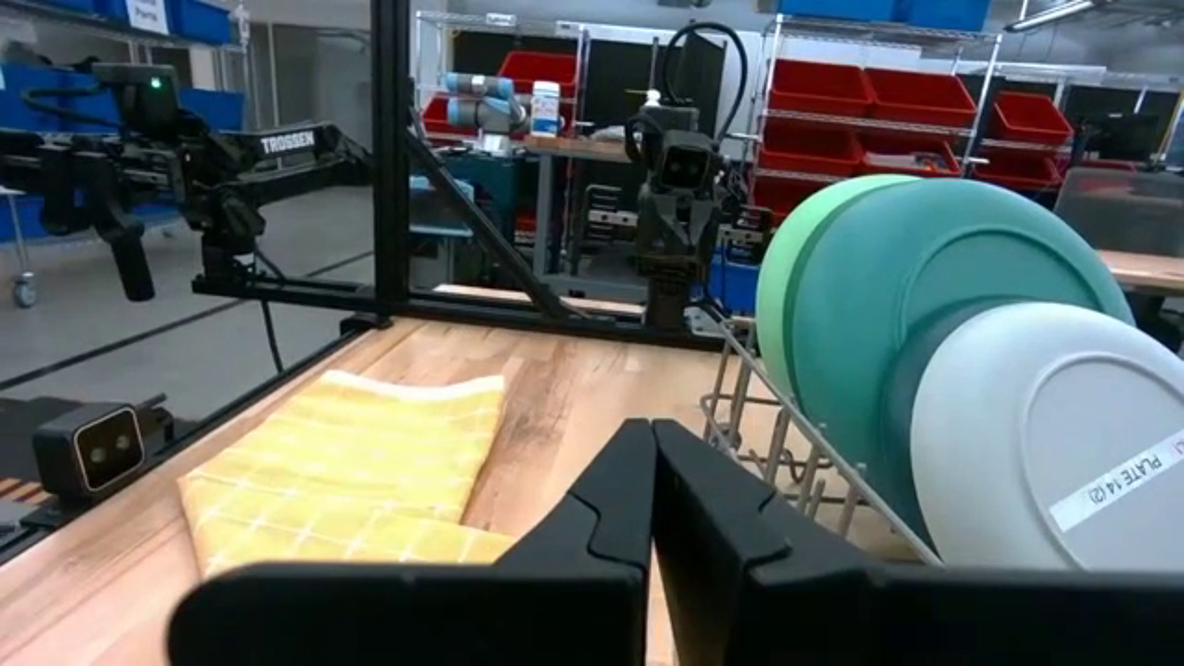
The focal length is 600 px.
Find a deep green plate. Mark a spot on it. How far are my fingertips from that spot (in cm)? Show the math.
Where the fingertips would meet: pixel (653, 439), depth ~ 10.9 cm
Deep green plate: pixel (938, 243), depth ~ 37.6 cm
Ahead = object depth - fingertip depth = 37.6 - 10.9 = 26.7 cm
Right of the fingertips ~ 20.7 cm
Down from the fingertips ~ -7.8 cm
Distance = sqrt(ahead**2 + right**2 + down**2) = sqrt(26.7**2 + 20.7**2 + (-7.8)**2) = 34.7 cm
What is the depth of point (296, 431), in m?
0.478
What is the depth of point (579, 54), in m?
4.303
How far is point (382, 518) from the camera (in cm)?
37.2
